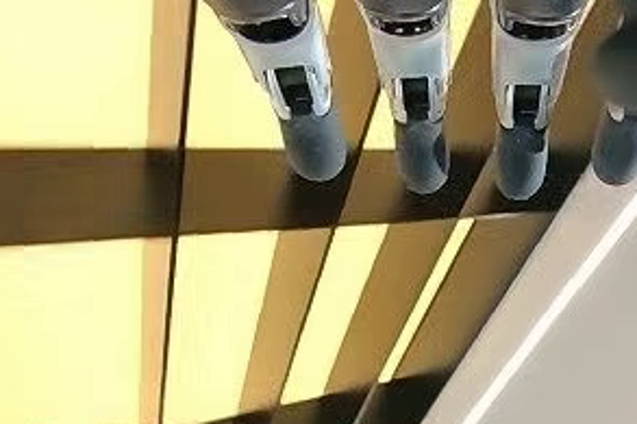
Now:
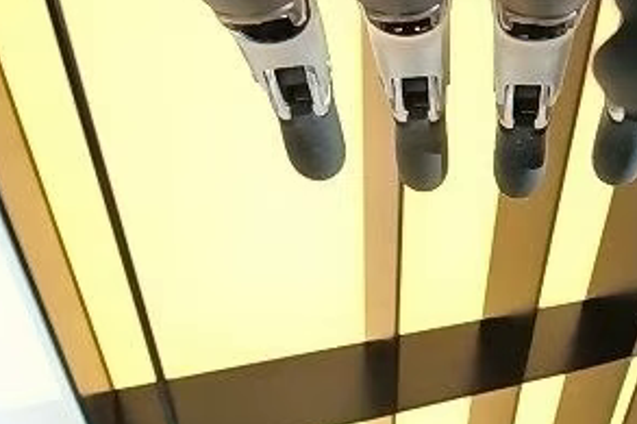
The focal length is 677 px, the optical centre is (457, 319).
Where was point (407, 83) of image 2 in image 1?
on the gripper
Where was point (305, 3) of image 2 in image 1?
on the gripper
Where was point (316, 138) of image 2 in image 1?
on the gripper
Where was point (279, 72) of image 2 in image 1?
on the gripper
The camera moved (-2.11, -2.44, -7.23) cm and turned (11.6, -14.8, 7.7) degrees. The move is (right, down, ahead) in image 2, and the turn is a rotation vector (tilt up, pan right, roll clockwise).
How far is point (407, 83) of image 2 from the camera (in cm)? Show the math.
Same point in image 1: it moves with the camera, so can't triangulate
Depth ≈ 15.2 cm
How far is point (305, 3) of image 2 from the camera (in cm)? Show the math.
Same point in image 1: it moves with the camera, so can't triangulate
Depth ≈ 10.9 cm
